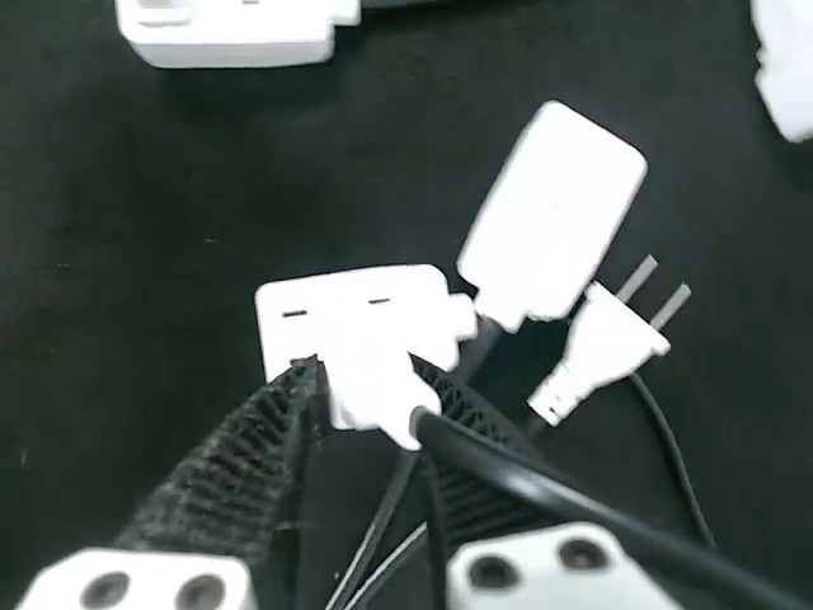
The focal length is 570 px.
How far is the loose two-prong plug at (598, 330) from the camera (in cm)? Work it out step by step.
Physical span ≈ 2.2 cm
Endpoints: (583, 306), (628, 375)
Span in the image = √((628 - 583)² + (375 - 306)²) = 82 px
Depth = focal length · physical span / span in the image = 570 · 2.2 / 82 = 15.3 cm
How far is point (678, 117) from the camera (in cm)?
15.9
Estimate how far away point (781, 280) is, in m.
0.166
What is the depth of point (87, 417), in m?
0.156
